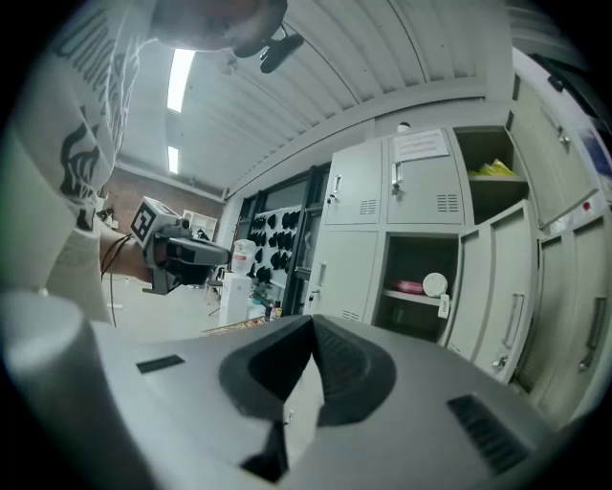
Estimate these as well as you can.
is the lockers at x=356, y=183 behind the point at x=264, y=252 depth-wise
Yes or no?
no
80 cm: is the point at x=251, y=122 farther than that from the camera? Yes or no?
yes
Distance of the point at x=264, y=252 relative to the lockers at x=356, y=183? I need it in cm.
222.9 cm
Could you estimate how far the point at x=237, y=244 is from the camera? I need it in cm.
179.7 cm
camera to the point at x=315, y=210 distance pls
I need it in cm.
181.6 cm
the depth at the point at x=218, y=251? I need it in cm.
21.6 cm
